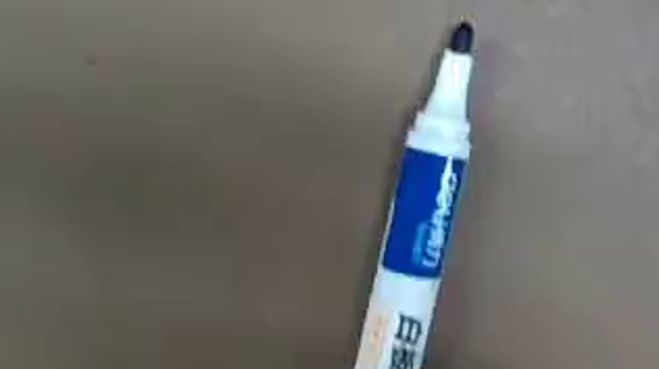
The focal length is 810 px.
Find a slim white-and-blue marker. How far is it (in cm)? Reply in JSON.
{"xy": [393, 324], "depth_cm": 18.5}
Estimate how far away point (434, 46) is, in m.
0.189
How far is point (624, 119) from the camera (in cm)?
19.1
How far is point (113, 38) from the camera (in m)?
0.189
